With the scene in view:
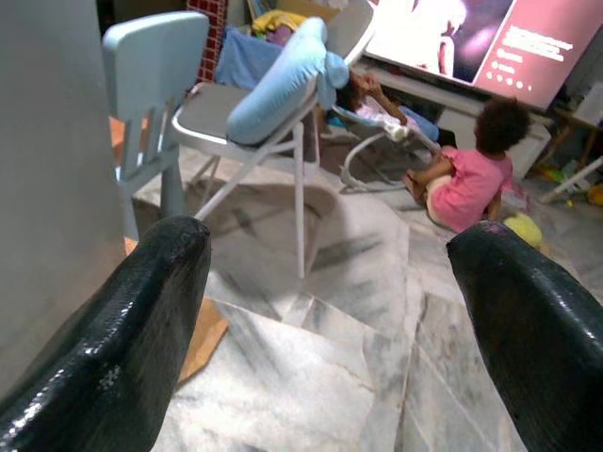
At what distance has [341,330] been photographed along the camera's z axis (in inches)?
42.49

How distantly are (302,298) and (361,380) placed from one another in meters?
0.285

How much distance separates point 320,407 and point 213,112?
78.8 centimetres

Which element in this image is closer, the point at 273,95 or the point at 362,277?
the point at 273,95

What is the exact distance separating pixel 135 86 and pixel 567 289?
2.797ft

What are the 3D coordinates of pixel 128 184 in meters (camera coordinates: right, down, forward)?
(-0.416, -0.092, 0.922)

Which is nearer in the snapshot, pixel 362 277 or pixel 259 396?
pixel 259 396

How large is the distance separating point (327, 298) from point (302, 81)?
650 millimetres

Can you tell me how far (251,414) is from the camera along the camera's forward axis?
0.839 metres

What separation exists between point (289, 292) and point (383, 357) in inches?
12.72

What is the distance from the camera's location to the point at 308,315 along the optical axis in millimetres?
1091

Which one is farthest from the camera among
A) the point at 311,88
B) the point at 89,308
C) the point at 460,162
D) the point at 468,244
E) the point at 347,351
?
the point at 460,162

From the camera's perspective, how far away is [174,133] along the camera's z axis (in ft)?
2.996

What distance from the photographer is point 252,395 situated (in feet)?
2.863

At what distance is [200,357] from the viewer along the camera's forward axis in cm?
89.4

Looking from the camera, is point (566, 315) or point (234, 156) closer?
point (566, 315)

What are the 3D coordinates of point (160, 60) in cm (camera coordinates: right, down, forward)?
(-30.3, -34.9, 82.2)

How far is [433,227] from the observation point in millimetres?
1605

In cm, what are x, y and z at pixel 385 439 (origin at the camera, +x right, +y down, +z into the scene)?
(19.5, 49.7, 86.7)

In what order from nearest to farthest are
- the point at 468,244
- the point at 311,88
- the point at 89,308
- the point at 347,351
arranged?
the point at 89,308 → the point at 468,244 → the point at 311,88 → the point at 347,351

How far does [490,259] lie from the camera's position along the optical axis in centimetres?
8.5

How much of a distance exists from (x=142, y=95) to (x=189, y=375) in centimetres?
62.5

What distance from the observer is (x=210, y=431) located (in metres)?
0.795
